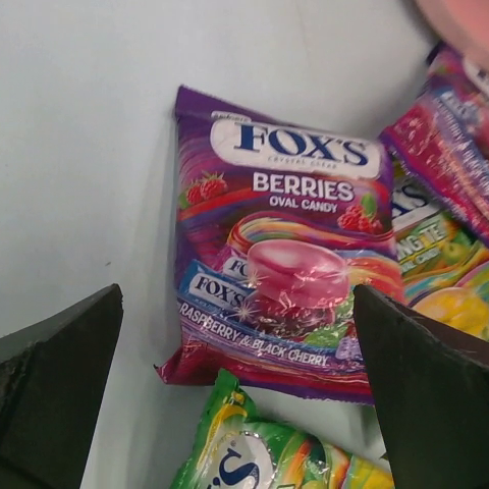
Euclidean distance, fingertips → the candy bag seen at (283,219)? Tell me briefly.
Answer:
It's 0.061 m.
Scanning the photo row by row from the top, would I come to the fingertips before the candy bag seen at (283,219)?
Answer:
No.
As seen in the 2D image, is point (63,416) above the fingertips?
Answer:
No.
